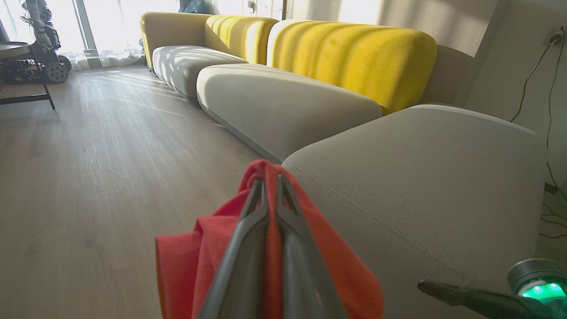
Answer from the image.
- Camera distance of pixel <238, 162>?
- 116.9 centimeters.
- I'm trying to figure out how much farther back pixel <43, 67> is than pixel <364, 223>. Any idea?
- 159.0 centimeters.
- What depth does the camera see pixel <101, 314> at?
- 54.4 centimeters.
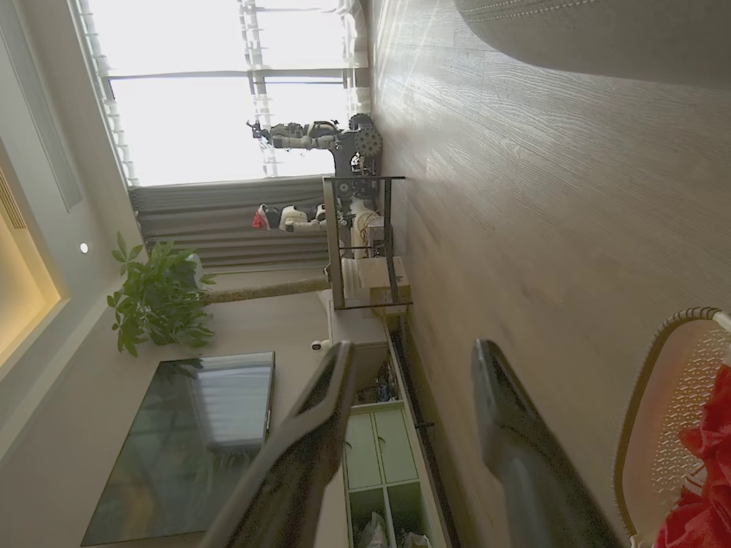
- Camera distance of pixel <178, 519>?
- 198.5 centimeters.
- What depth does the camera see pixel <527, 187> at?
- 93.9 centimeters.
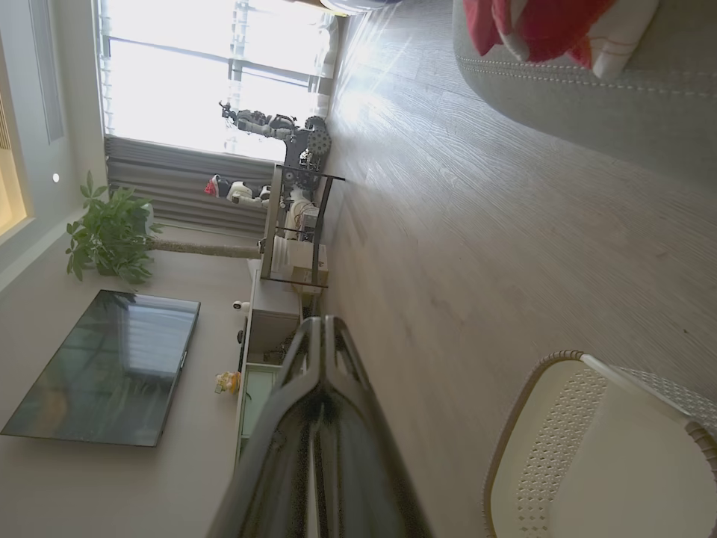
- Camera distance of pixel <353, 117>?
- 235.4 centimeters.
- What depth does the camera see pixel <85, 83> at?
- 313.4 centimeters.
